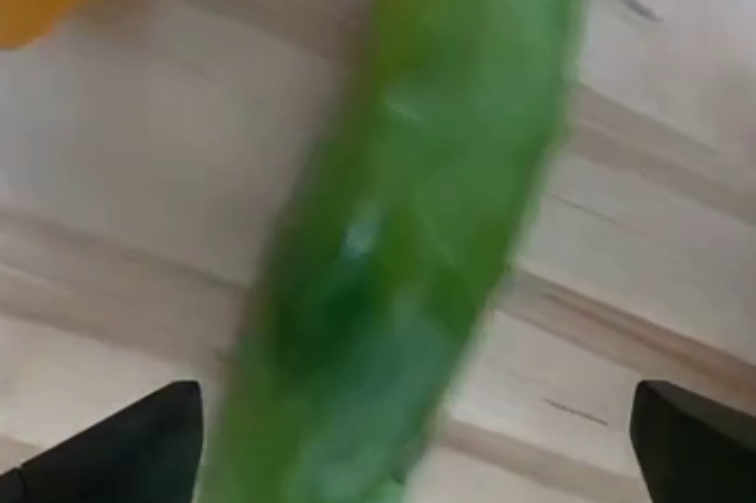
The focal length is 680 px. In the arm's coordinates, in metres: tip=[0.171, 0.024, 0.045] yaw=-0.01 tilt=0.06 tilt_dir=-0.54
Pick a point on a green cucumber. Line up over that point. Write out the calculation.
Green cucumber: pixel (393, 286)
Going straight down, the gripper lands at: (417, 348)
Gap right in the picture ≈ -0.005 m
Gap up in the picture ≈ 0.013 m
Picture right, in the arm's axes = (cos(yaw), sin(yaw)) = (cos(-0.01), sin(-0.01)) = (1.000, -0.010)
Picture up, in the arm's axes = (-sin(yaw), cos(yaw)) = (0.010, 1.000)
Move = gap right × picture right + gap up × picture up = -0.005 × (1.000, -0.010) + 0.013 × (0.010, 1.000) = (-0.005, 0.013) m
Target = tip + move = (0.171, 0.024) + (-0.005, 0.013) = (0.166, 0.037) m
Length of the move = √((-0.005)² + 0.013²) = 0.014 m
Lined up before moving (within 0.02 m)? 0.014 < 0.02, so yes
